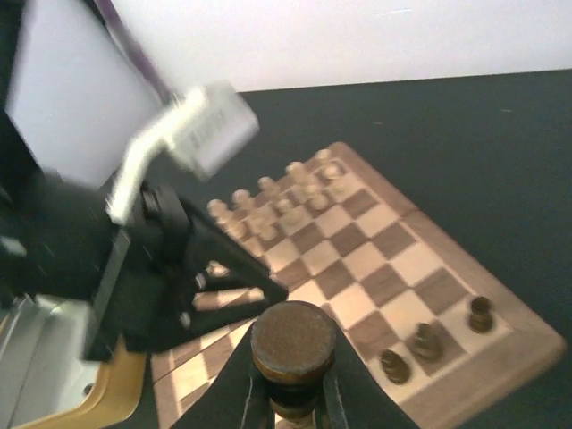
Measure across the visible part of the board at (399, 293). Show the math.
Real size ≈ 28.9 cm
Edges: (280, 179), (504, 395)
Apparent size = √((504 − 280)² + (395 − 179)²) = 311 px
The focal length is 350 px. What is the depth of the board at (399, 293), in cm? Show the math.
Depth = focal length × real size ÷ apparent size = 350 × 28.9 ÷ 311 = 32.5 cm
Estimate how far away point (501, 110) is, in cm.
37.3
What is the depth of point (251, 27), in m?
0.561
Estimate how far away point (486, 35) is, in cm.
40.9
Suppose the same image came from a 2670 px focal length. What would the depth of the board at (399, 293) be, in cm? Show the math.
Depth = focal length × real size ÷ apparent size = 2670 × 28.9 ÷ 311 = 248.1 cm
